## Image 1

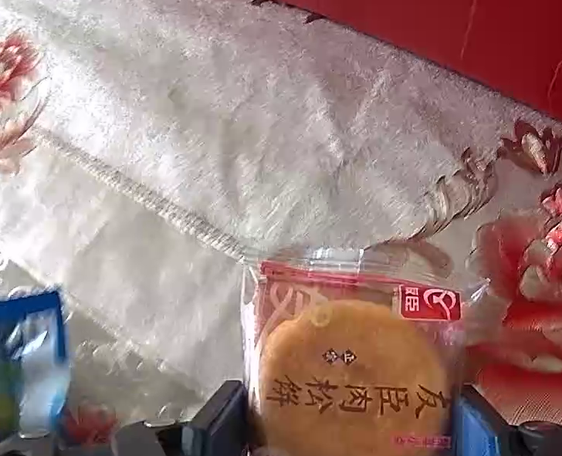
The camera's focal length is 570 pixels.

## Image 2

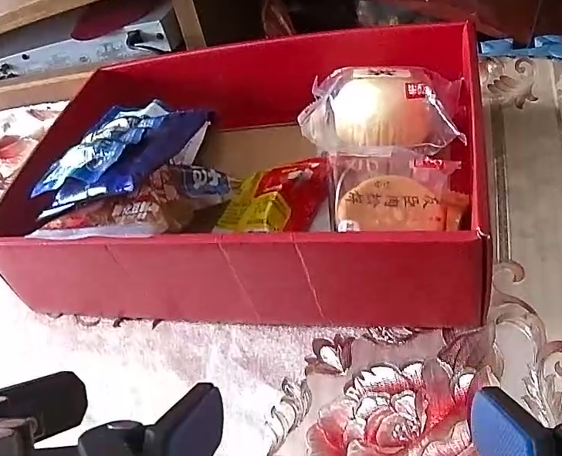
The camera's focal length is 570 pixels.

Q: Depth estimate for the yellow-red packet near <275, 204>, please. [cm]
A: 30.0 cm
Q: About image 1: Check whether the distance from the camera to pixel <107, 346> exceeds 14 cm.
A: yep
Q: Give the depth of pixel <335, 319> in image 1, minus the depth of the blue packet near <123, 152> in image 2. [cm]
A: -17.1 cm
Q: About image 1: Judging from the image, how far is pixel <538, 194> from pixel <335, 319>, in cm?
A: 10.0 cm
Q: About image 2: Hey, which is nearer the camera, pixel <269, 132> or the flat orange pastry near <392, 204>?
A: the flat orange pastry near <392, 204>
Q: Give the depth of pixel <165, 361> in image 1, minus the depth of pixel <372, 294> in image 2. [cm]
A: -8.7 cm
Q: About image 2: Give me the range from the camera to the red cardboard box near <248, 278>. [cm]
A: 27.0 cm
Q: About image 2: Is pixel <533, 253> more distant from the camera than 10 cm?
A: yep
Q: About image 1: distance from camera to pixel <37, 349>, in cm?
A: 16.4 cm
